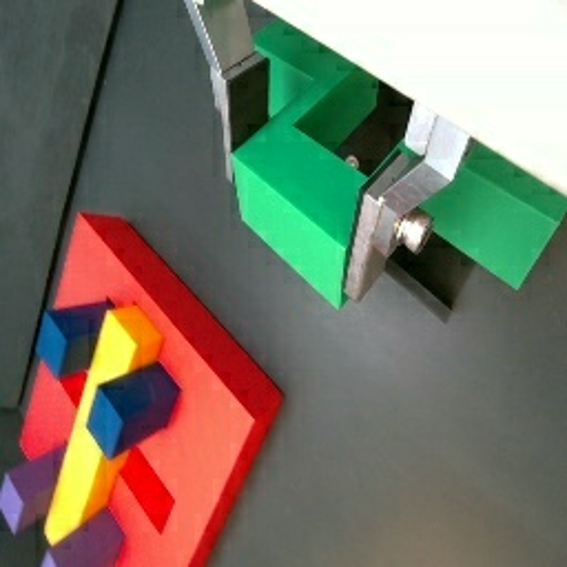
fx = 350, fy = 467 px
**Question:** whether the point at [160, 488] is farther from the viewer than the point at [326, 382]
Return a boolean.
**Answer:** true

**Question:** how far is it the point at [497, 475] to the point at [160, 488]
In inches, please. Leave out the unit.
**Answer:** 11.3

**Question:** Camera-to-point at [370, 450] range (inches)? Leave out the unit.
**Answer:** 10.7

